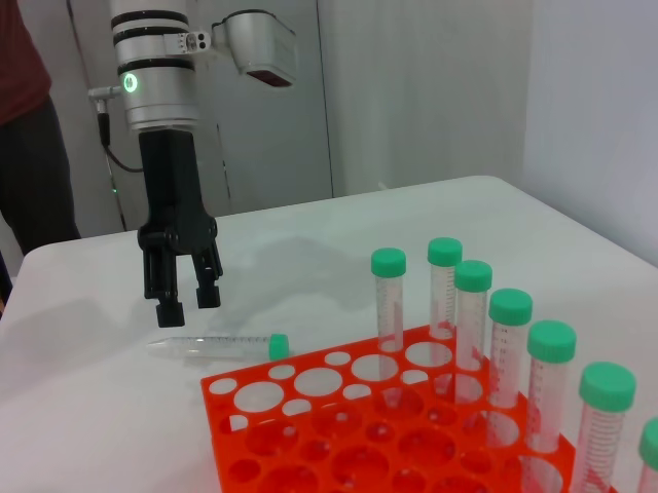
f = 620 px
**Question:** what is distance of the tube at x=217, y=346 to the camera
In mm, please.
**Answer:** Approximately 469 mm.

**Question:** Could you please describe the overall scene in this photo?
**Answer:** A robot arm with a dark gripper reaches down over a white table in what looks like a lab or workshop. A bright red rack with round holes sits in the foreground, and several clear containers with green caps are around it. Part of a person in dark trousers can be seen at the left edge, with pale panels in the background.

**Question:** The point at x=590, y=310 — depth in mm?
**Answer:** It's roughly 483 mm from the lens.

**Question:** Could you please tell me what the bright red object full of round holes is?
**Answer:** It is a rack for holding tubes.

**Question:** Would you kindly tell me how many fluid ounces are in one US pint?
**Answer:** There are 16 US fluid ounces in one US pint.

